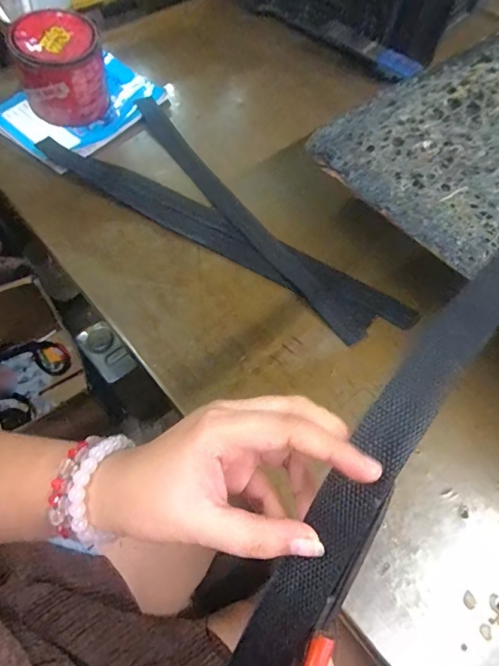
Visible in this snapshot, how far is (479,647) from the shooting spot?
1.092 ft

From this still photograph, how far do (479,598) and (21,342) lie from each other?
1.187 m

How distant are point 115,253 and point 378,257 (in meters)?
0.307

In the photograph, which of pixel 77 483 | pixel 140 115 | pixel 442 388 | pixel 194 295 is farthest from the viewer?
pixel 140 115

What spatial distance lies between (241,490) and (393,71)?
0.626m

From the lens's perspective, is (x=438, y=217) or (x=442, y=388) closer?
(x=442, y=388)

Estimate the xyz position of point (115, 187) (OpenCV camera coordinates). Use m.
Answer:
(-0.166, -0.180, 0.527)

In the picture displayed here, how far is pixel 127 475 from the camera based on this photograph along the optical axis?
0.700 feet

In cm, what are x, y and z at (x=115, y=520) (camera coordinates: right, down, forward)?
(-6.8, 9.6, 21.7)

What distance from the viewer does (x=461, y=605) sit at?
1.131 ft

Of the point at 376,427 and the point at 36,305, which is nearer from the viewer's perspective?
the point at 376,427

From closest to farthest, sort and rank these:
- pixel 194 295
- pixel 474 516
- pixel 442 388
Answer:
pixel 442 388
pixel 474 516
pixel 194 295

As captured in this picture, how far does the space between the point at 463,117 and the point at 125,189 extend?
0.397m

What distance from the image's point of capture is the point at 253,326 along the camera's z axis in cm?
45.6

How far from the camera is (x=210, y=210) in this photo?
0.524 metres

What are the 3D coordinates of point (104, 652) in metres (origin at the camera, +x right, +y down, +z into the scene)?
(-0.119, 0.263, 0.350)

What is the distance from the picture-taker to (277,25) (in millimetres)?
758

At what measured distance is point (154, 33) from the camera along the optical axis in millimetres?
759

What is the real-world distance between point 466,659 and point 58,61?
2.404ft

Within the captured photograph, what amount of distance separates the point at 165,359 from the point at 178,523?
24.5cm

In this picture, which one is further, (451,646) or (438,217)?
(438,217)

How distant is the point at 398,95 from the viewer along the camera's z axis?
0.492 meters

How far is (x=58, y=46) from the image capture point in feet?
1.760
